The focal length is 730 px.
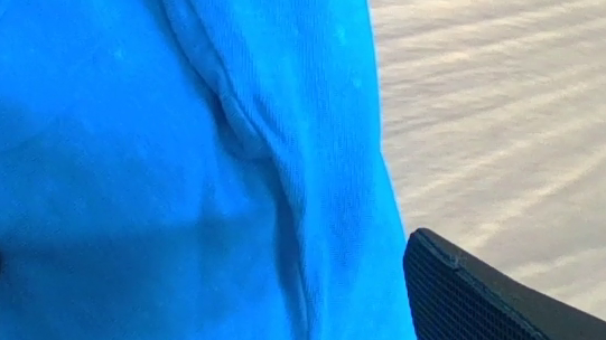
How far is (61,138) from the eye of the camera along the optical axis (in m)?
0.148

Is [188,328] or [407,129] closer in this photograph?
[188,328]

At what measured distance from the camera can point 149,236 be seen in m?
0.163

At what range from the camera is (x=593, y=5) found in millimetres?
263

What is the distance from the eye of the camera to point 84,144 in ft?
0.493

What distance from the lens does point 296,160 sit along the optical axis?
17.9 cm

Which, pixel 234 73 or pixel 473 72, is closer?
pixel 234 73

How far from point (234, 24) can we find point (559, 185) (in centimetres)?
14.9

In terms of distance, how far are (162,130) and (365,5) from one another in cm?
6.6

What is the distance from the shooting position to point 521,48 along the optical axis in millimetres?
243

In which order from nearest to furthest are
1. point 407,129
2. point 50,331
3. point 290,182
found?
point 50,331 → point 290,182 → point 407,129

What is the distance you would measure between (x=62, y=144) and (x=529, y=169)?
164 mm

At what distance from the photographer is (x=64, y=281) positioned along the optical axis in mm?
156

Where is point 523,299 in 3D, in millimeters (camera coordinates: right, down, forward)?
(30, 18, 106)

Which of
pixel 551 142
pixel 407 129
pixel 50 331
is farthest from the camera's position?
pixel 551 142

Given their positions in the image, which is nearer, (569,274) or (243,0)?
(243,0)

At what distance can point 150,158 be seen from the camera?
159mm

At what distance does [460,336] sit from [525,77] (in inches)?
5.81

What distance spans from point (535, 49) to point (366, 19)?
8.1cm

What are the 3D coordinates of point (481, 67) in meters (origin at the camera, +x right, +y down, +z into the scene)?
(0.055, -0.032, 0.233)

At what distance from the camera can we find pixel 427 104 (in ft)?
0.724

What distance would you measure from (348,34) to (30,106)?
0.083 meters

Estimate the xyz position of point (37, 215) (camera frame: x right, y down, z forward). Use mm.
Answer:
(-56, 10, 149)
